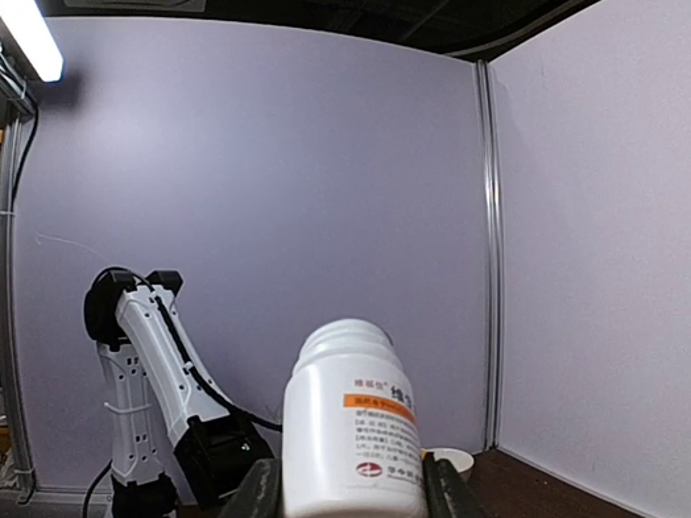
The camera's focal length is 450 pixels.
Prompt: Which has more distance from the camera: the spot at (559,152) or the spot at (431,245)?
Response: the spot at (431,245)

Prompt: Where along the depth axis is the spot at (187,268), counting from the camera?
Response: ~77 cm

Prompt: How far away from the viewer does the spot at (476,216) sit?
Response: ~101 cm

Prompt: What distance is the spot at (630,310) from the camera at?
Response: ~67 cm

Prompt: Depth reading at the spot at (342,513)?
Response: ~7 cm

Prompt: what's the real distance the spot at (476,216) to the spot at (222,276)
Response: ~59 cm

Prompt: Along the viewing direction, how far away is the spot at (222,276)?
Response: ~79 cm

